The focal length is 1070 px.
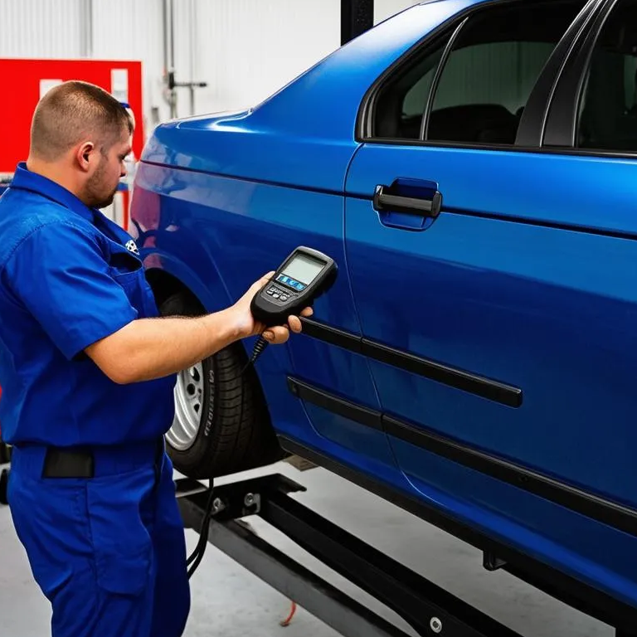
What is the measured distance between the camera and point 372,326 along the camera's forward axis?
2.29m

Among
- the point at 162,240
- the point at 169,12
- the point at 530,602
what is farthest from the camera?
the point at 169,12

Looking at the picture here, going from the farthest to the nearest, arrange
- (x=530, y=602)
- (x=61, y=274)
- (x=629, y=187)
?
(x=530, y=602) > (x=61, y=274) > (x=629, y=187)

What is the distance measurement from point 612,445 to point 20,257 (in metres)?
1.21

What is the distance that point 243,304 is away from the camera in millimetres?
2123

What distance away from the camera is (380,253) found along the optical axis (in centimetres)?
222

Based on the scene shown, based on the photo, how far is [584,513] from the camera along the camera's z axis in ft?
6.20

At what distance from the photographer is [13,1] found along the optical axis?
7.52 meters

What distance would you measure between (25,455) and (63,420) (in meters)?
0.16

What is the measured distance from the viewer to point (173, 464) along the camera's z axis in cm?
342

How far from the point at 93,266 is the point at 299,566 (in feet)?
3.65

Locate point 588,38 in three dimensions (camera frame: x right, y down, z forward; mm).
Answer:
(507, -526, 2028)

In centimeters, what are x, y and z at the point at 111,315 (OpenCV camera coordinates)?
(-41, -1, 213)

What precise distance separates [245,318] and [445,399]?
0.43 metres

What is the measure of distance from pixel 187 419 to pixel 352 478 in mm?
940

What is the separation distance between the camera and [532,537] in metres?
2.04

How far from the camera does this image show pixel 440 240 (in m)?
2.07

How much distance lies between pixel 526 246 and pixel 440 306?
25 cm

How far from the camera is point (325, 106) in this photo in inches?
101

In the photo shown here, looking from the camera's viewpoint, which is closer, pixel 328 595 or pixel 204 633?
pixel 328 595

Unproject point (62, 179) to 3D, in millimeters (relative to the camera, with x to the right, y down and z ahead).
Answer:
(-565, -307, 2352)

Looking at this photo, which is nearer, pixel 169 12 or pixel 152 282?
pixel 152 282
